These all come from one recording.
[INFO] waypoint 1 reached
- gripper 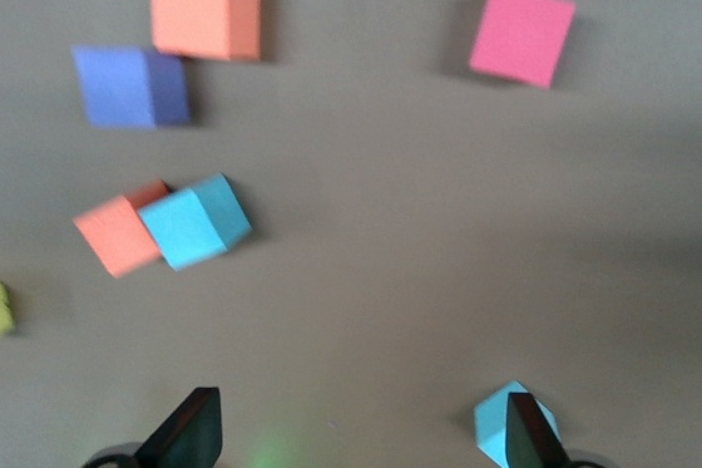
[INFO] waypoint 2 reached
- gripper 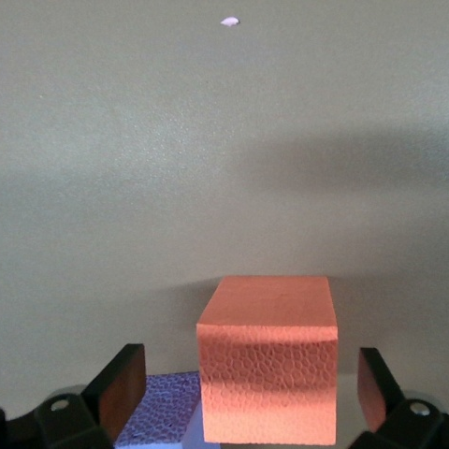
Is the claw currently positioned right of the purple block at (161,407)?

Yep.

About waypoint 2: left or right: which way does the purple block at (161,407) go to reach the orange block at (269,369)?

right

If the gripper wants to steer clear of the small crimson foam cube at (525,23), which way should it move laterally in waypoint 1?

left

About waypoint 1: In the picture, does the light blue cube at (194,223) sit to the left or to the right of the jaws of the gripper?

left

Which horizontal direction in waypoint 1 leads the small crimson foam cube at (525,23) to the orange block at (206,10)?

left

